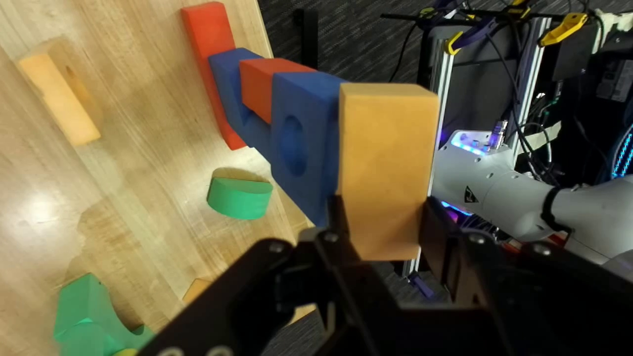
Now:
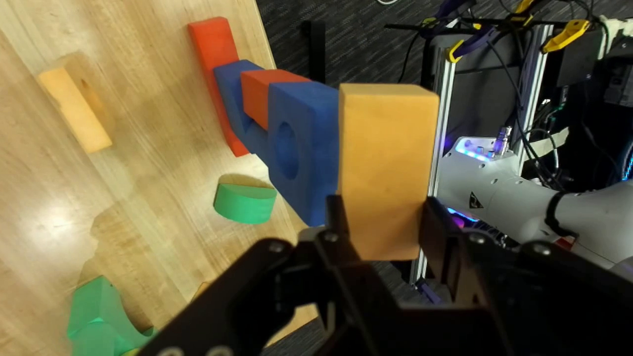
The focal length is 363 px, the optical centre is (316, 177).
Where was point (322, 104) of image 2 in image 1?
[332, 96]
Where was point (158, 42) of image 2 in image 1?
[148, 28]
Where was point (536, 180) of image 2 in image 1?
[528, 173]
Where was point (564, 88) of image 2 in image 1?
[558, 82]
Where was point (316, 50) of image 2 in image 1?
[308, 40]
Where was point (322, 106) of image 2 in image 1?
[333, 98]
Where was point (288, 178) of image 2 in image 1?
[294, 175]
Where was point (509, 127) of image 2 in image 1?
[505, 121]
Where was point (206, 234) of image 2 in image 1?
[200, 230]
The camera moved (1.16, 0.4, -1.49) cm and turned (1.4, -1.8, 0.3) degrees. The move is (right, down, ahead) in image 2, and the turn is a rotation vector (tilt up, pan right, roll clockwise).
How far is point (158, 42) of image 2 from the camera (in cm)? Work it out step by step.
Same point in image 1: (148, 28)
Lens distortion: small
With the camera's turn undone = (148, 28) rotated by (-1.4, 1.8, -0.3) degrees = (162, 41)
Parallax in x = 162 − 158 = 4 px, too small to triangulate
Depth by eye ≈ 38.6 cm
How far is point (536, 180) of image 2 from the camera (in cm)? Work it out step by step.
Same point in image 1: (528, 173)
Lens distortion: small
With the camera's turn undone = (528, 173) rotated by (-1.4, 1.8, -0.3) degrees = (544, 181)
Parallax in x = 544 − 536 = 8 px, too small to triangulate
Depth by eye ≈ 92.8 cm
